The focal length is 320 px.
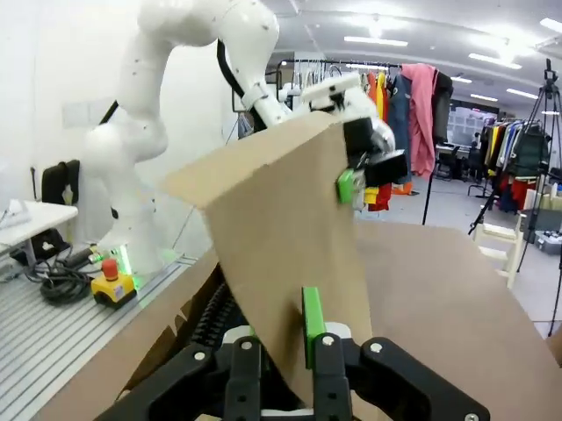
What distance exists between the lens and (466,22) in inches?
118.82

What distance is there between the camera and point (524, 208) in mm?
3076

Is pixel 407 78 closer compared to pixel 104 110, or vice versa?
pixel 407 78

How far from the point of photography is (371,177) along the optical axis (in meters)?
0.343

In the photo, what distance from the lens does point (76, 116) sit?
2.034 meters

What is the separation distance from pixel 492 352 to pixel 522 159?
4.042 m

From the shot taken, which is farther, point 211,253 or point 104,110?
point 104,110

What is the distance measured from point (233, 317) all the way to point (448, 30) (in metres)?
4.835

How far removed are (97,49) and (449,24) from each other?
407.1 cm

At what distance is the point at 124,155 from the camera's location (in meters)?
0.654

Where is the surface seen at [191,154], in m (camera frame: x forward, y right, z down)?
(1.792, -0.520, -0.366)

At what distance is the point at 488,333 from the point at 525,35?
14.781ft

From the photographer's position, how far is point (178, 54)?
159.8cm

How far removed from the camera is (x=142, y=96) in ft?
2.302

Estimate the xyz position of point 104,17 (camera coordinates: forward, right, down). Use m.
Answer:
(1.736, -1.276, -1.448)

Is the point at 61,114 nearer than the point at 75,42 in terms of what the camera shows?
No

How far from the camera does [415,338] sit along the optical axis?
37.2cm

